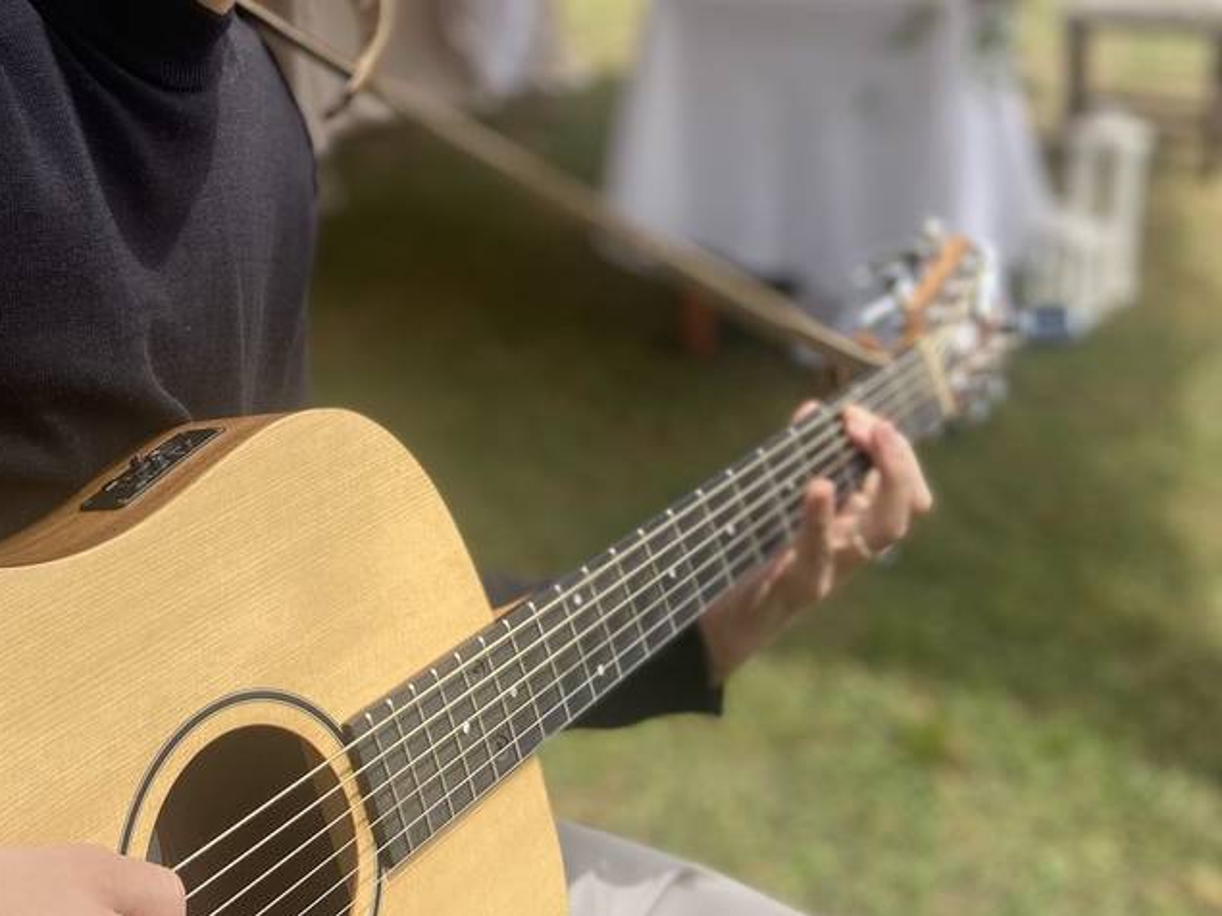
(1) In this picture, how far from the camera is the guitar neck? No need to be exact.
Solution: approximately 111 cm
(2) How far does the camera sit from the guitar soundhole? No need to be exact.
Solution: approximately 99 cm
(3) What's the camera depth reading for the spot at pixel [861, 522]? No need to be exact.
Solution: approximately 122 cm
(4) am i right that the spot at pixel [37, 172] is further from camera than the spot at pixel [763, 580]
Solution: no
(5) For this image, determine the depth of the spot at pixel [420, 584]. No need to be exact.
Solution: approximately 104 cm
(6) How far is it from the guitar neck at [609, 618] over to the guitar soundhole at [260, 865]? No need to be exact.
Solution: approximately 21 cm
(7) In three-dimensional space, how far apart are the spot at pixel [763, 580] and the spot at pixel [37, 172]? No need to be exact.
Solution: approximately 43 cm
